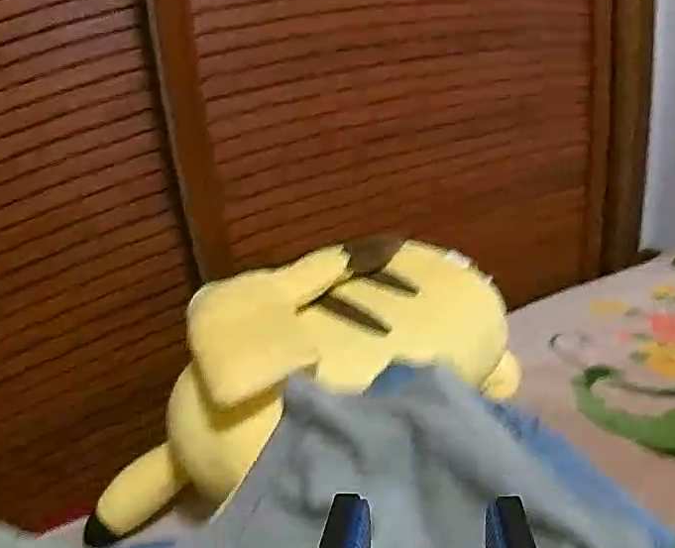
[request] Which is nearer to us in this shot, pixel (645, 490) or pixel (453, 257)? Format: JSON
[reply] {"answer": "pixel (645, 490)"}
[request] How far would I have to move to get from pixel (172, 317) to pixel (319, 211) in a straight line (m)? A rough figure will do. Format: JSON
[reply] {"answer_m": 0.24}
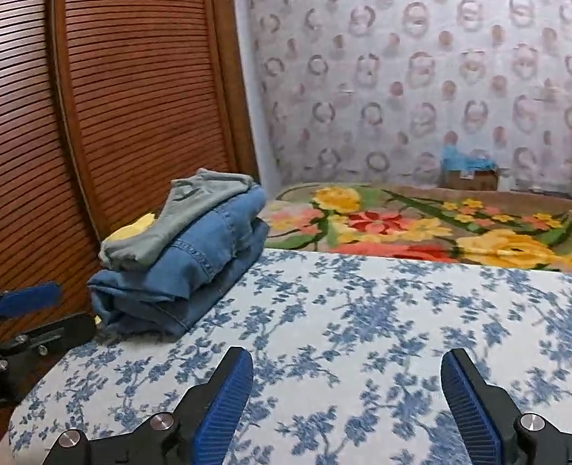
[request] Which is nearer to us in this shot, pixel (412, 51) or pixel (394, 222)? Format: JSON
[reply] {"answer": "pixel (394, 222)"}
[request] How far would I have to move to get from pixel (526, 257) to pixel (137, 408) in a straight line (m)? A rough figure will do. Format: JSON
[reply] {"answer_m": 1.02}
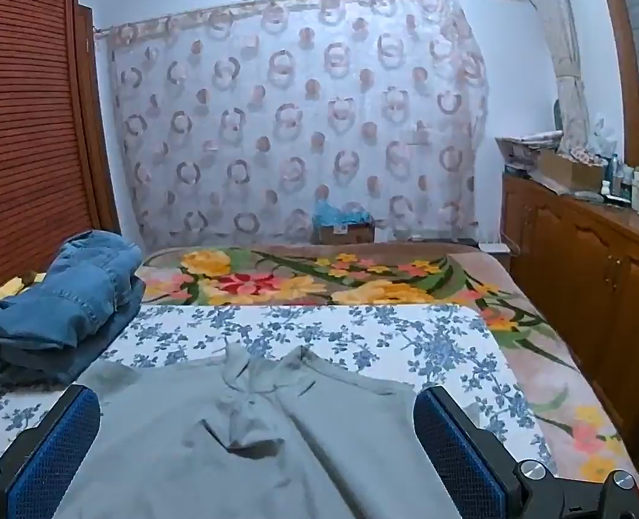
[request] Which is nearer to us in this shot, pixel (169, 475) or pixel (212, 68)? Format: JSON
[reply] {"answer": "pixel (169, 475)"}
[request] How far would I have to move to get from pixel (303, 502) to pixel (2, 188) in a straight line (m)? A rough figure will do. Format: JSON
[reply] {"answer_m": 1.24}
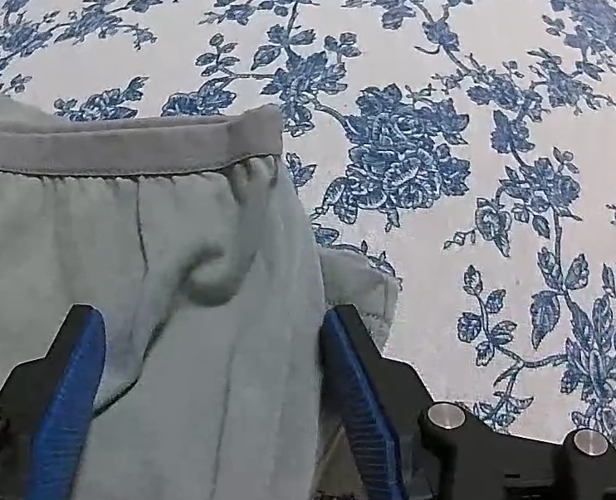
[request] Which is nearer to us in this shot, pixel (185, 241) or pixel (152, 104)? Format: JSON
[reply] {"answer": "pixel (185, 241)"}
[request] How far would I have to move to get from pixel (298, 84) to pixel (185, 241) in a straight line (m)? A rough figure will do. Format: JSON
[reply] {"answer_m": 0.10}
